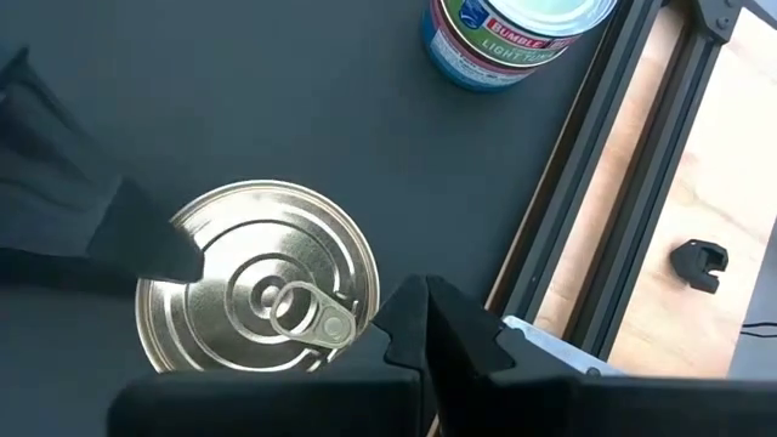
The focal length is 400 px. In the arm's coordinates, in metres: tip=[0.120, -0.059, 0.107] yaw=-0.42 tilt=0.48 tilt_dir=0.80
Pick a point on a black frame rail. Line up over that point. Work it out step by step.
Black frame rail: at (567, 198)
Spot straight below the gripper: (372, 270)
Offset right in the picture ≈ 0.118 m
Offset up in the picture ≈ 0.043 m
Picture right, in the arm's axes = (cos(yaw), sin(yaw)) = (cos(-0.42), sin(-0.42)) = (0.913, -0.408)
Picture up, in the arm's axes = (-sin(yaw), cos(yaw)) = (0.408, 0.913)
Move = offset right * picture right + offset up * picture up = 0.118 * (0.913, -0.408) + 0.043 * (0.408, 0.913) = (0.125, -0.009) m
New position = tip + move = (0.120, -0.059) + (0.125, -0.009) = (0.245, -0.068) m
Distance to move = sqrt(0.125^2 + (-0.009)^2) = 0.125 m
Lined up to begin with (within 0.02 m)? 0.125 >= 0.02, so no
